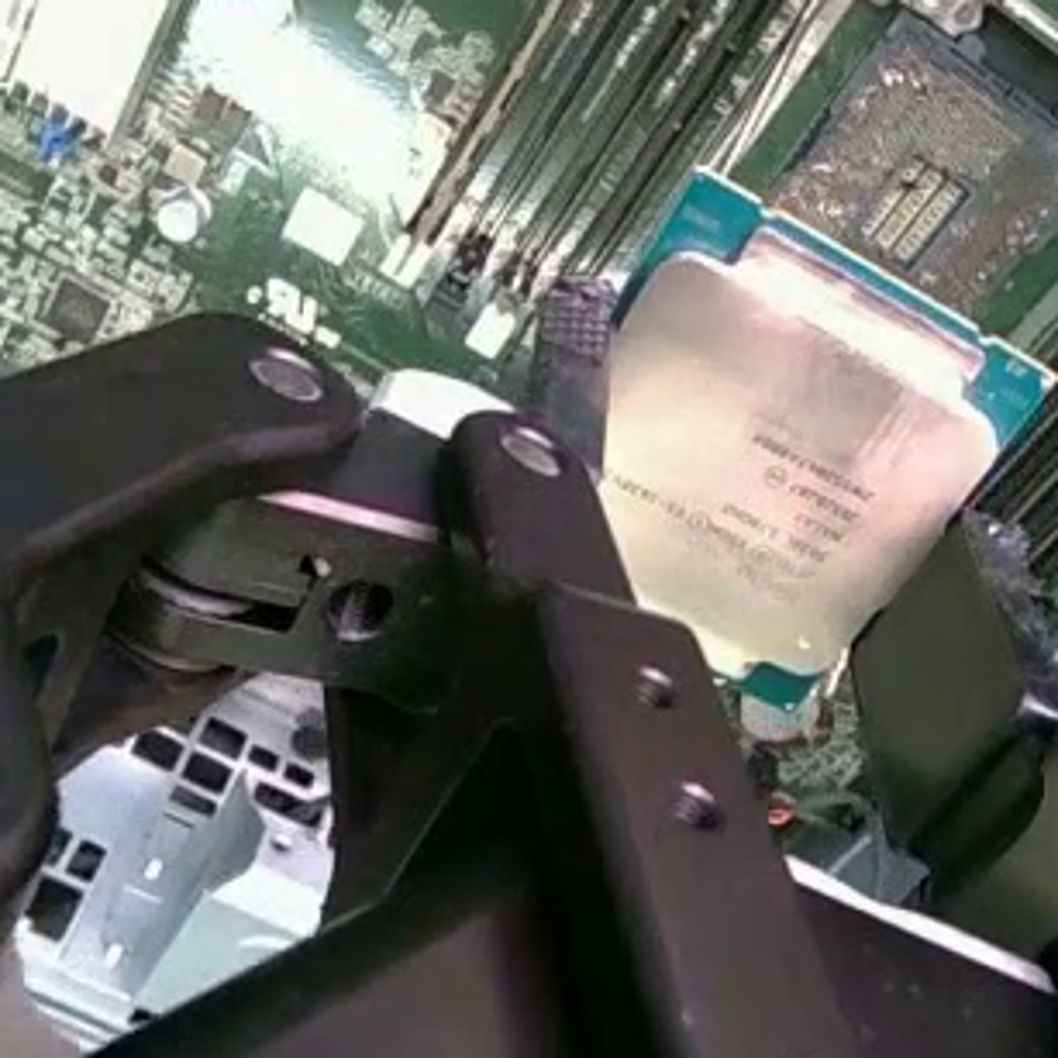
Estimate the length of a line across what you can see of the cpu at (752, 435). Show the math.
Physical span ≈ 4.1 cm
Opposite edges: (611, 345), (924, 546)
Apparent span = √((924 - 611)² + (546 - 345)²) = 372 px
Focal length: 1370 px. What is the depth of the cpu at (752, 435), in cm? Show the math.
Depth = focal length · physical span / apparent span = 1370 · 4.1 / 372 = 15.1 cm
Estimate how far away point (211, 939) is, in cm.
27.1
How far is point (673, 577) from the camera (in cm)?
15.2
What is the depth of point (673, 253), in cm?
13.7
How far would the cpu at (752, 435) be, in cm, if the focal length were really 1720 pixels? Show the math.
Depth = focal length · physical span / apparent span = 1720 · 4.1 / 372 = 19.0 cm
